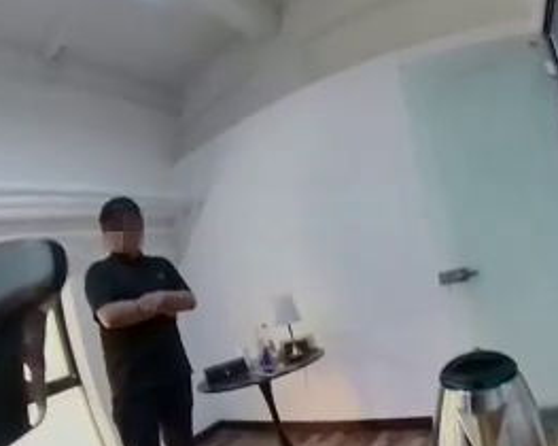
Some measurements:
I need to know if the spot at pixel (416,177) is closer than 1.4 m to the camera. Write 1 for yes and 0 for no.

0

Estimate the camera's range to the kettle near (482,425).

0.23 m.

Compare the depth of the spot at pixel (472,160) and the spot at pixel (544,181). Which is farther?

The spot at pixel (472,160).

